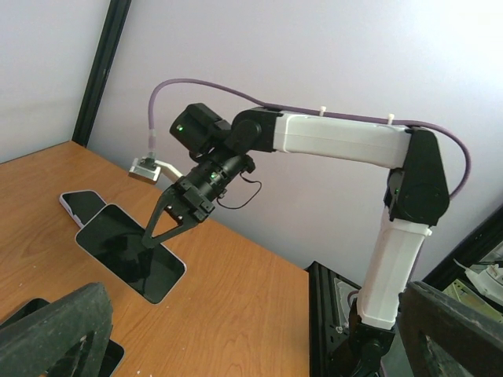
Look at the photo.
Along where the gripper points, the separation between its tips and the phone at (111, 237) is 27.7 cm.
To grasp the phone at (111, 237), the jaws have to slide left.
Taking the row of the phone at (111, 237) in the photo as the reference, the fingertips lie below it.
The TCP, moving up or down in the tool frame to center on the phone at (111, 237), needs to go 16.2 cm down.
